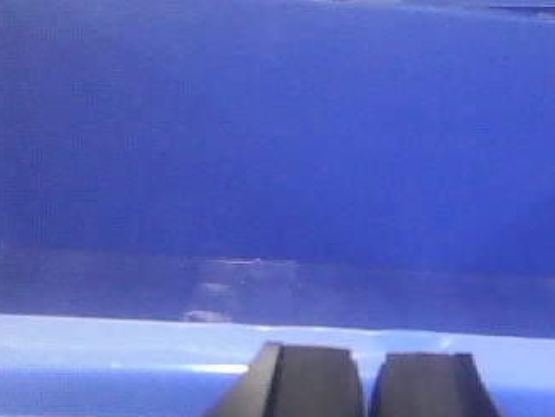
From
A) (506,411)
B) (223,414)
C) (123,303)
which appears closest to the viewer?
(223,414)

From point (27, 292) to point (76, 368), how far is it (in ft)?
1.112

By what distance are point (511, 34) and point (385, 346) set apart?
1.118 ft

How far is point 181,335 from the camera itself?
15.3cm

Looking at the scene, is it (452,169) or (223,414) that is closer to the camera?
(223,414)

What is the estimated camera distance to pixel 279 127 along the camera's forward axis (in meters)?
0.482

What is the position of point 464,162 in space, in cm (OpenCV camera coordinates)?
(11.1, -2.7, 48.6)

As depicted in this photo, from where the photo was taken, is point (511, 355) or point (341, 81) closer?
point (511, 355)

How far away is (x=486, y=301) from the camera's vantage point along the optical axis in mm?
479

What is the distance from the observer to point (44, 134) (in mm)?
502

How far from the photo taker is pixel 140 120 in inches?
19.26

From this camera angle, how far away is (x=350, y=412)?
0.335 ft

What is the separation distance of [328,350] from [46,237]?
16.77 inches

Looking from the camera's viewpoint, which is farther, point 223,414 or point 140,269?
point 140,269

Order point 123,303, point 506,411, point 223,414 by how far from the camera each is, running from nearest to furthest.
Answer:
point 223,414
point 506,411
point 123,303

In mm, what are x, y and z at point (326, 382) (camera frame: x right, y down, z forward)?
(6, 23, 109)

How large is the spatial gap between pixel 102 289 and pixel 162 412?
0.335 metres

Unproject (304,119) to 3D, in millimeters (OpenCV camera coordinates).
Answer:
(16, -51, 477)

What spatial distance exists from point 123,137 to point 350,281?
0.516 feet

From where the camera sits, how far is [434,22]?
0.455 meters

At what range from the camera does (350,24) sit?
0.462m

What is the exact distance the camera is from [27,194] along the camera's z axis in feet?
1.690

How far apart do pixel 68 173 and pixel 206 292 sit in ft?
0.368
